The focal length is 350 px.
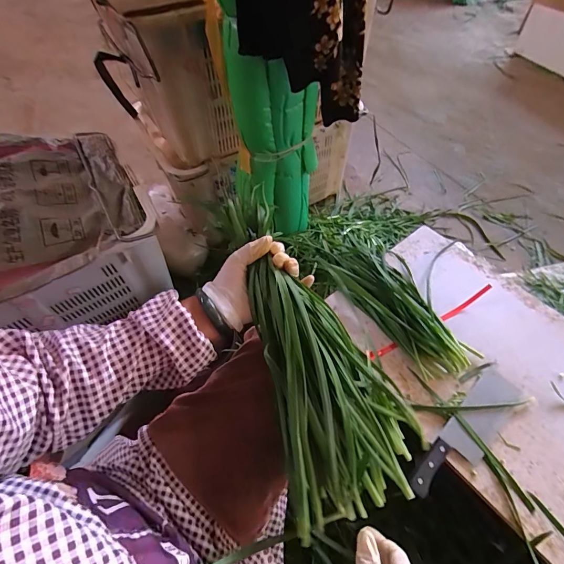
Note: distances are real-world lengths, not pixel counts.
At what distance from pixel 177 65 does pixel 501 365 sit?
86.2 centimetres

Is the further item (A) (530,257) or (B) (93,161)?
(A) (530,257)

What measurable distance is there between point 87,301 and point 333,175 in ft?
2.81

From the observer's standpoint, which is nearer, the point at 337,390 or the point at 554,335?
the point at 337,390

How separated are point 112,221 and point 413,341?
72.5 centimetres

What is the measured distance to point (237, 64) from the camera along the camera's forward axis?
607 mm

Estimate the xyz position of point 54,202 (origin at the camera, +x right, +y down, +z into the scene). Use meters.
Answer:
(-0.532, -0.186, 0.823)

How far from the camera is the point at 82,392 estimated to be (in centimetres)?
37.6

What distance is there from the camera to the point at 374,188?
1.35m

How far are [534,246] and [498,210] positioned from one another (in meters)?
0.18

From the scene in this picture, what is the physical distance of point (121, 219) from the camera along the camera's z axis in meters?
0.85

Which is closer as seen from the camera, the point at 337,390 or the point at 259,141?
the point at 337,390

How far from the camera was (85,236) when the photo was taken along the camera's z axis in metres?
0.80

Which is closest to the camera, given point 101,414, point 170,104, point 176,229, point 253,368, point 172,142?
point 101,414

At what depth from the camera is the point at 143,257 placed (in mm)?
825

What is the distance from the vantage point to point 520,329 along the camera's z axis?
0.71 meters

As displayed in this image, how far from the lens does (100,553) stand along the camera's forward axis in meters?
0.24

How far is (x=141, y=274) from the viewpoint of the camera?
0.87 meters

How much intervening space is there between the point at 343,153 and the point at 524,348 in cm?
78.9

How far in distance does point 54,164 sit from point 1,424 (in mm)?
829

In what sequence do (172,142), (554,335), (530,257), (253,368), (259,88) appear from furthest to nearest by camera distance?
(530,257) > (172,142) > (554,335) > (259,88) > (253,368)

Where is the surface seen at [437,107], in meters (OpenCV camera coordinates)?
(0.699, -0.784, 1.584)

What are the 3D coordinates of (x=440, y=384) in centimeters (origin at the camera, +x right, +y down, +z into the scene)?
(28.8, 18.6, 63.8)
